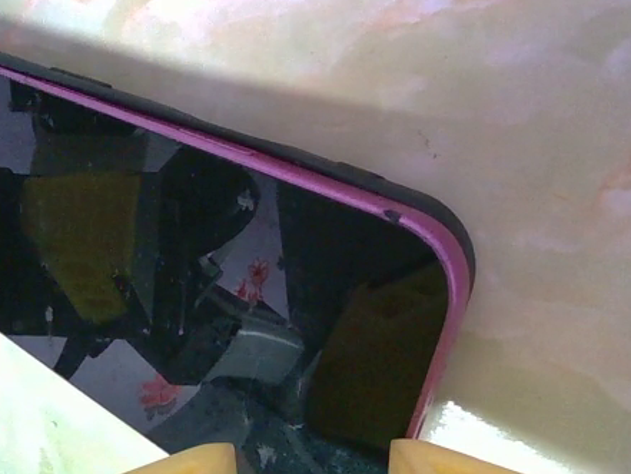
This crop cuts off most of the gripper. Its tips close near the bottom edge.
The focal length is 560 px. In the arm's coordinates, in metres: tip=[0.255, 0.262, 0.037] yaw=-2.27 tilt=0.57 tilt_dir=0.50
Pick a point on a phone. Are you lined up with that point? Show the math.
Phone: at (236, 289)
Spot straight below the gripper: (347, 431)
Offset right in the picture ≈ -0.022 m
Offset up in the picture ≈ 0.025 m
Picture right, in the arm's axes = (cos(yaw), sin(yaw)) = (cos(-2.27), sin(-2.27)) = (-0.644, -0.765)
Picture up, in the arm's axes = (-sin(yaw), cos(yaw)) = (0.765, -0.644)
Move = offset right × picture right + offset up × picture up = -0.022 × (-0.644, -0.765) + 0.025 × (0.765, -0.644) = (0.033, 0.001) m
Target = tip + move = (0.255, 0.262) + (0.033, 0.001) = (0.288, 0.263) m
Length of the move = √(0.033² + 0.001²) = 0.033 m
Lined up (within 0.02 m)? 0.033 ≥ 0.02, so no
